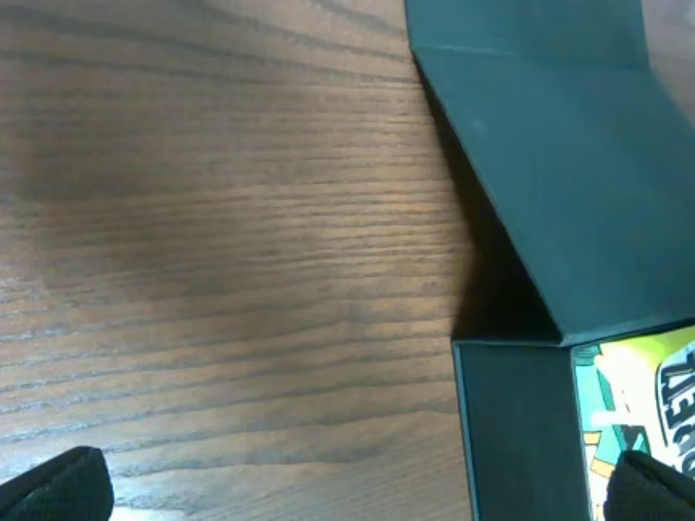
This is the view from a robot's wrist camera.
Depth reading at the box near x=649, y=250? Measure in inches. 10.3
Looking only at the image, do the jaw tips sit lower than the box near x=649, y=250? yes
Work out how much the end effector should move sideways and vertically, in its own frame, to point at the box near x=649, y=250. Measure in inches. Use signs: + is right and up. [+5.8, -1.0]
